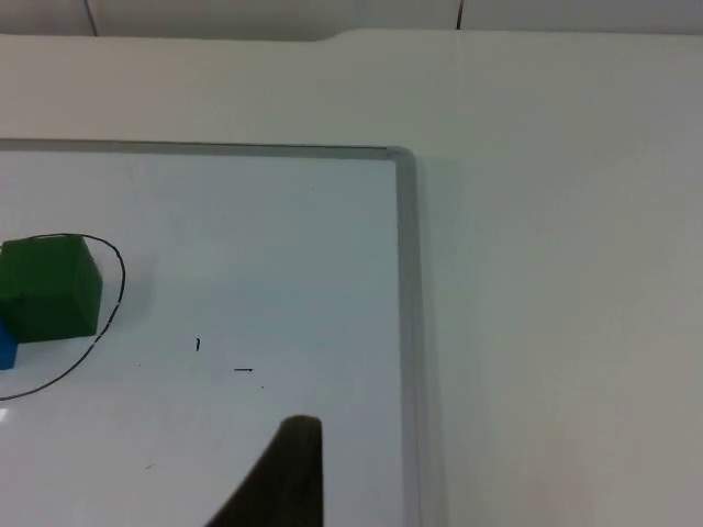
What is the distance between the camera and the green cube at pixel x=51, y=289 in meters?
0.408
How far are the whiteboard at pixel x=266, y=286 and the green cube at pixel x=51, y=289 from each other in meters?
0.139
